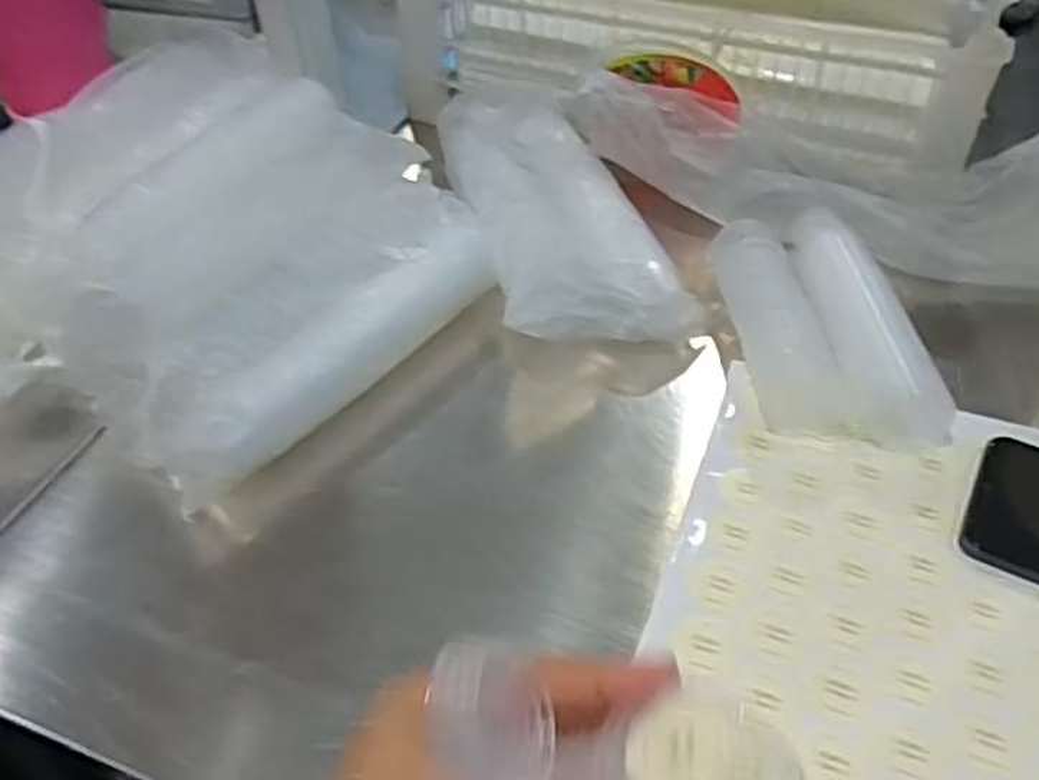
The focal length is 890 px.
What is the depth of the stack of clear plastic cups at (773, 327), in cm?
49.0
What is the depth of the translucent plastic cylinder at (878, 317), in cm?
49.4
